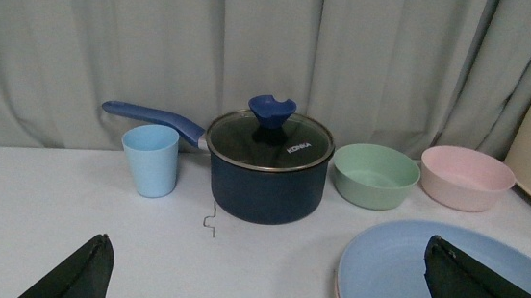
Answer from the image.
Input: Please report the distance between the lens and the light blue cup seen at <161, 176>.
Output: Approx. 52.5 centimetres.
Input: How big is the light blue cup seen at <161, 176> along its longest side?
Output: Approx. 10.3 centimetres.
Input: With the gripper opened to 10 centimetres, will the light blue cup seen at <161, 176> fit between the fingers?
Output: Yes.
